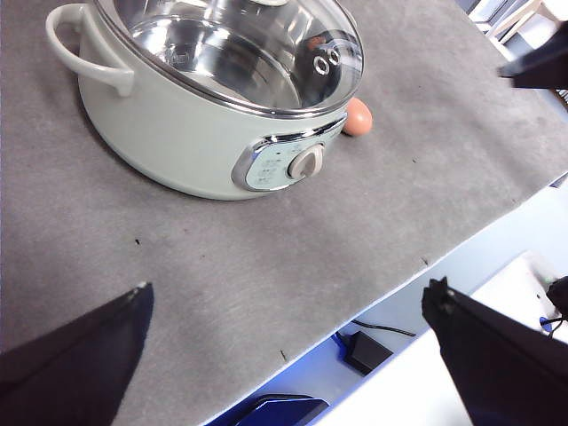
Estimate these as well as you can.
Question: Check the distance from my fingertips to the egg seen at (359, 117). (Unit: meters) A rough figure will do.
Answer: 0.43 m

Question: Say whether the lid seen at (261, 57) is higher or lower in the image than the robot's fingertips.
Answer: higher

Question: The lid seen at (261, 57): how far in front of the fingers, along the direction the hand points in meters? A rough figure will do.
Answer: 0.38 m

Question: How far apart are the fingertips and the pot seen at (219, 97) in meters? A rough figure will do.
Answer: 0.19 m

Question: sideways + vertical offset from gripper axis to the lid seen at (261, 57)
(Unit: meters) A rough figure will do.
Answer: left: 0.03 m; up: 0.08 m

